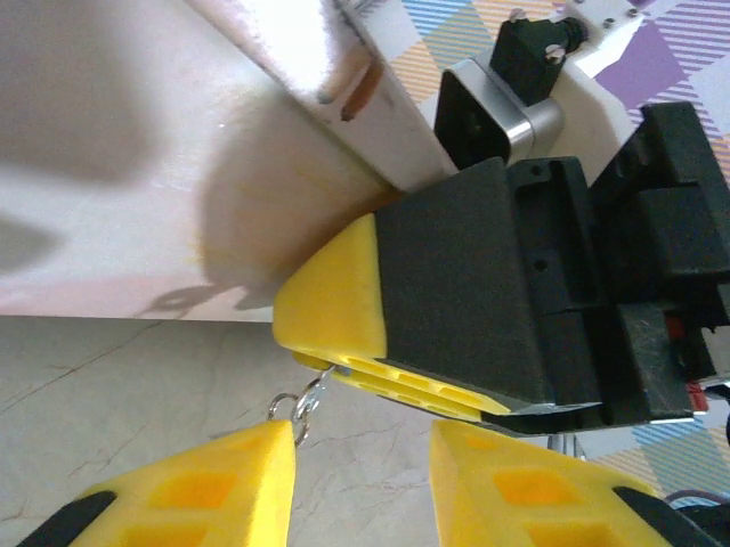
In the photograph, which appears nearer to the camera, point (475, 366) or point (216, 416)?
point (475, 366)

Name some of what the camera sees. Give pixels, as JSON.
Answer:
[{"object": "key", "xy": [307, 400]}]

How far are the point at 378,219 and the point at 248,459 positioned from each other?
2.46 inches

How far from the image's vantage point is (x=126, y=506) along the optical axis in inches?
2.38

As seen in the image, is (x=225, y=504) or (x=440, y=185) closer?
(x=225, y=504)

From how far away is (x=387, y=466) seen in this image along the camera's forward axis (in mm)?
247

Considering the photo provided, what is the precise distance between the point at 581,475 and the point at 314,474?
0.154 meters

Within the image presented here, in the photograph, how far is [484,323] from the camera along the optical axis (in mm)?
96

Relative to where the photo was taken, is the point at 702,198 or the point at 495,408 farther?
the point at 495,408

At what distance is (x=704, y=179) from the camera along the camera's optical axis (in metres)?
0.088

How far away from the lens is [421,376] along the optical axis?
10.0 cm

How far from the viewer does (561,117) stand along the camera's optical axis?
0.142m

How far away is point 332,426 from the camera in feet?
0.734

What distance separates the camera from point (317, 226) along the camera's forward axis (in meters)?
0.119

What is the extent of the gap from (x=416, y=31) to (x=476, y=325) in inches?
29.41

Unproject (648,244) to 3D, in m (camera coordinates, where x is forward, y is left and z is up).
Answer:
(0.086, -0.056, 0.006)

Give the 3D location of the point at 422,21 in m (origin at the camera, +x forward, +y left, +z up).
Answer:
(0.714, -0.103, 0.408)

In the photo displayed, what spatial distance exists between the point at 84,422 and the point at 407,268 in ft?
0.348
